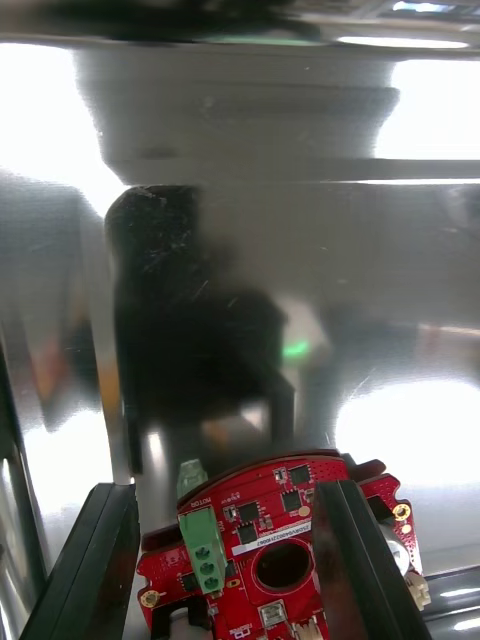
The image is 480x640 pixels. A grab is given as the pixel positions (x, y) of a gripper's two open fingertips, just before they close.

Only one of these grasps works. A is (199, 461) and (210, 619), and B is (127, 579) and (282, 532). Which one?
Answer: B

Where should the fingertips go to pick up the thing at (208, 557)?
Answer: [[151, 563], [254, 523]]

